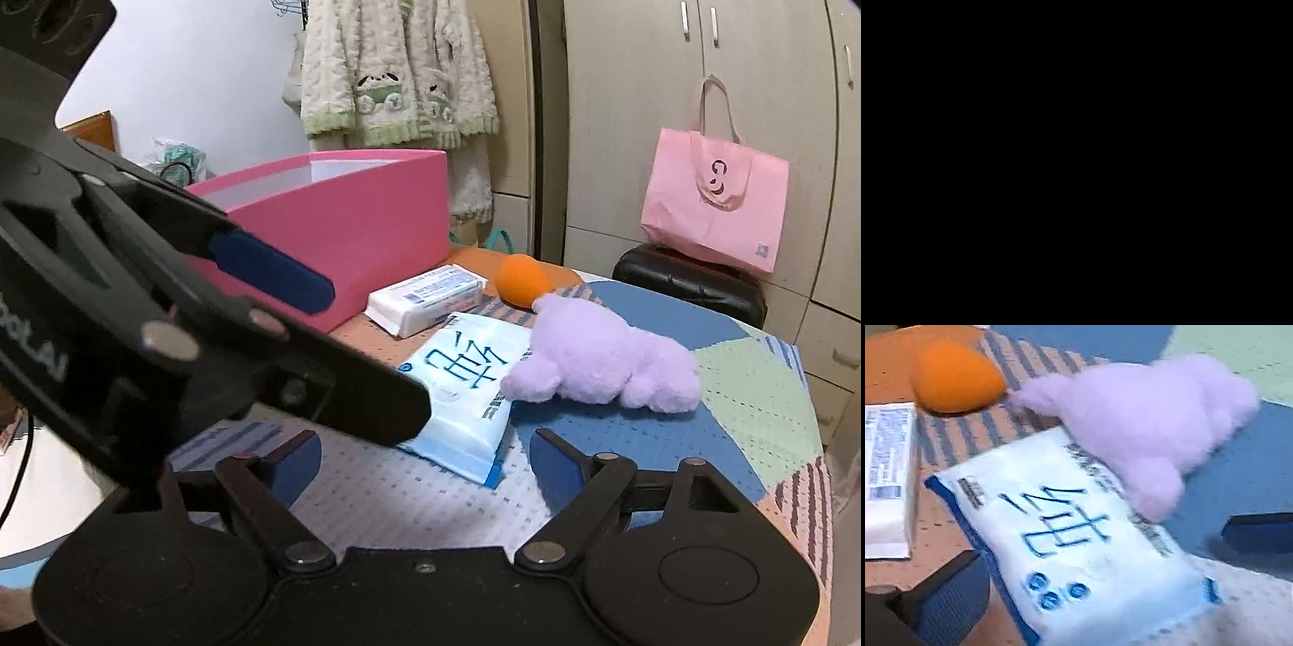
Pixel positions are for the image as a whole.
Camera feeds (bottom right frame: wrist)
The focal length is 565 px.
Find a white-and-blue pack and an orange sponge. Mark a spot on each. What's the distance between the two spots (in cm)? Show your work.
White-and-blue pack: pixel (1086, 557), depth ≈ 21.8 cm
Orange sponge: pixel (958, 376), depth ≈ 28.9 cm
Offset across the image ≈ 10.8 cm
Depth offset = 28.9 - 21.8 = 7.1 cm
Total distance = sqrt(offset across the image^2 + depth offset^2) = sqrt(10.8^2 + 7.1^2) = 12.9 cm
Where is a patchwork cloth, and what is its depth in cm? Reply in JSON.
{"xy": [1250, 339], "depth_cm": 37.6}
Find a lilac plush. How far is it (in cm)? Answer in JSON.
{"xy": [1160, 422], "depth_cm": 25.5}
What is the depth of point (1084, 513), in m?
0.24
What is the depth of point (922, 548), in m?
0.24
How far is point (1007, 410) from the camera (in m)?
0.31
